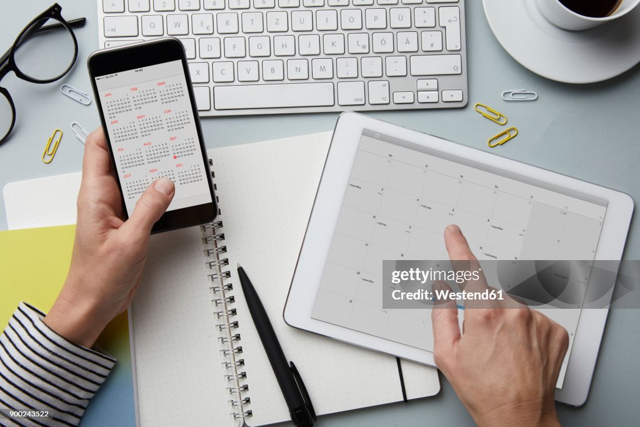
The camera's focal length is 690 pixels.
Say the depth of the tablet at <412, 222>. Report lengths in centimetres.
52.0 cm
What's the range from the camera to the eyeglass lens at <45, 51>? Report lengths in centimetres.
54.4 cm
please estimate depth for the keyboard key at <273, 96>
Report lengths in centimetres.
52.7 cm
